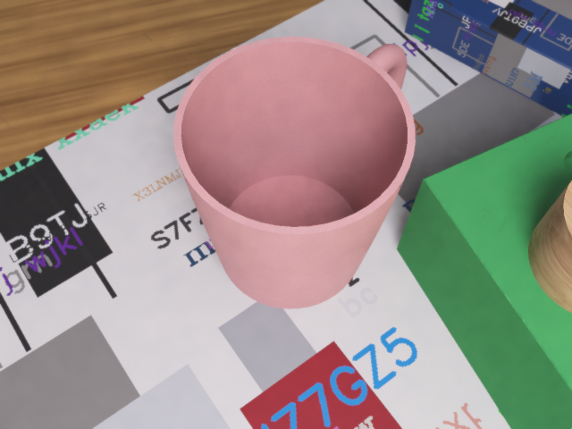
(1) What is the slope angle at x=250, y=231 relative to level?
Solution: 87 deg
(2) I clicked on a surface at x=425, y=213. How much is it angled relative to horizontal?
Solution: 90 deg
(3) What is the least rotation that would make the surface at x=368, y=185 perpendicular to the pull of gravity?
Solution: 85 deg
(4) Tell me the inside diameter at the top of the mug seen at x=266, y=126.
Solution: 3.0 inches
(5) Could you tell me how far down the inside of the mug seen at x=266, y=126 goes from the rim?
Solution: 3.2 inches
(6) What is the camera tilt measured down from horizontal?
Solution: 62 deg
